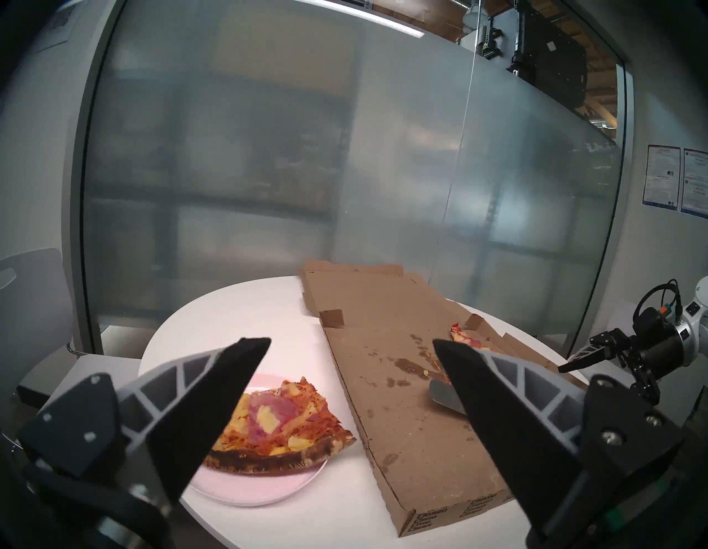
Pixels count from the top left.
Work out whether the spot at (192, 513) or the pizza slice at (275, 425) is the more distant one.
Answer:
the pizza slice at (275, 425)
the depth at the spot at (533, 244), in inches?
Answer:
50.4 inches
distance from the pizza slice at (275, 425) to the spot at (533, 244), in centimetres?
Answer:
145.1 centimetres
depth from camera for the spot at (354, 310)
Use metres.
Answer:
0.696 metres
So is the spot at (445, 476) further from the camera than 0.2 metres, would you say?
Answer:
yes
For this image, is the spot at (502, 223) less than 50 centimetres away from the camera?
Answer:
no
